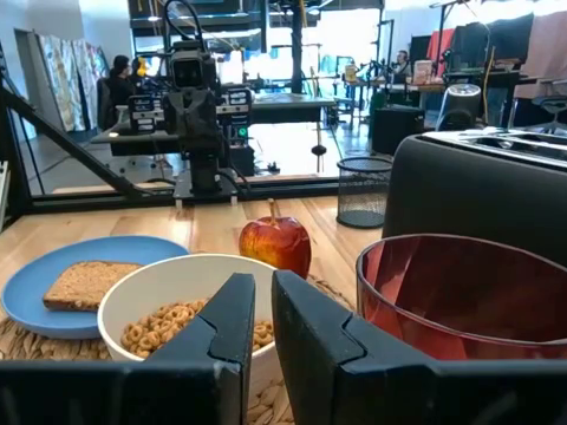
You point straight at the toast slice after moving 0.17 meters left and 0.16 meters down.
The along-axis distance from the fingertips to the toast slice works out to 0.25 meters.
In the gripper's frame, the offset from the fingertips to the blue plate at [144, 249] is 0.12 meters left, 0.16 meters down and 0.34 meters forward.
